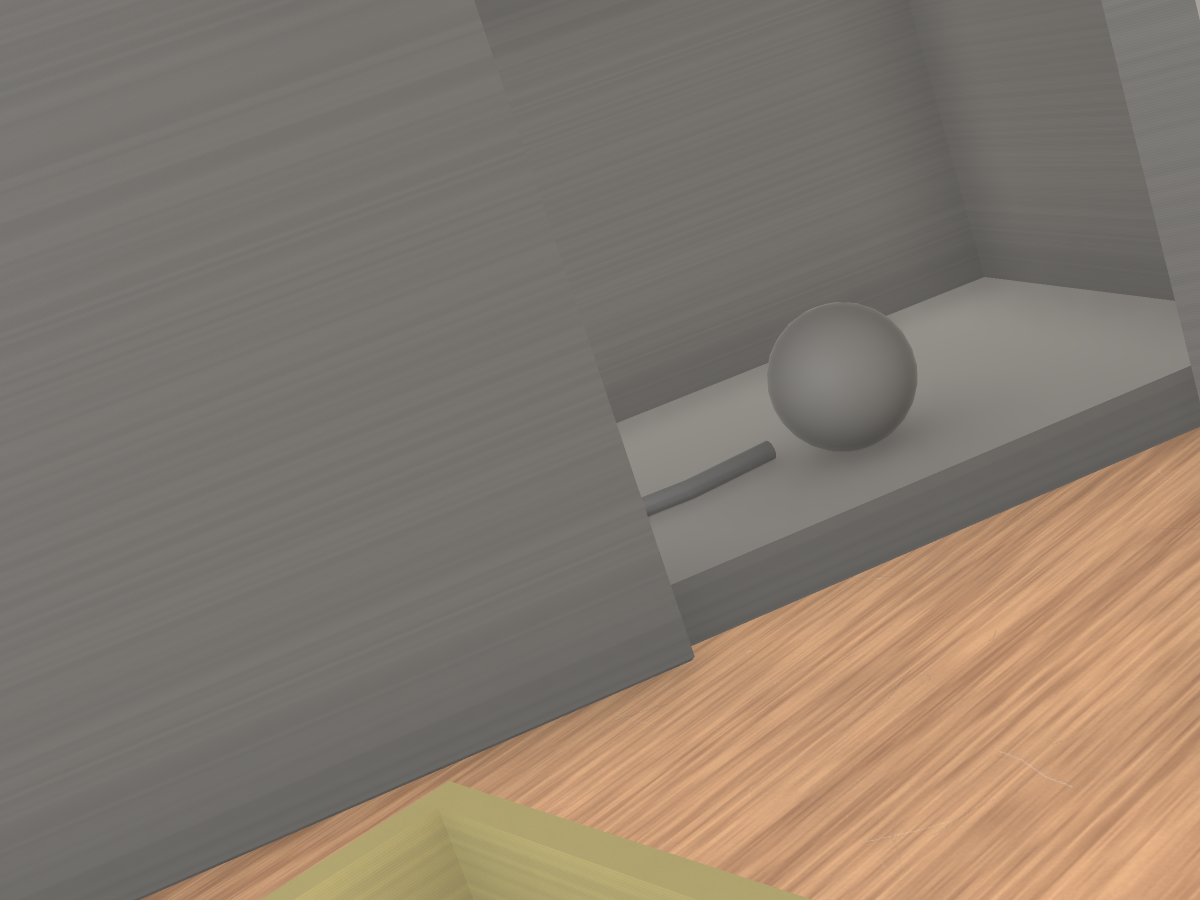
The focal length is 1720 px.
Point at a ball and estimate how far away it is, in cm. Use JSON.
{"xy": [842, 376], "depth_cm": 47.3}
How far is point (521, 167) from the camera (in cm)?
39.6
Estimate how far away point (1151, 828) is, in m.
0.30
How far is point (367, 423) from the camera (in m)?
0.40
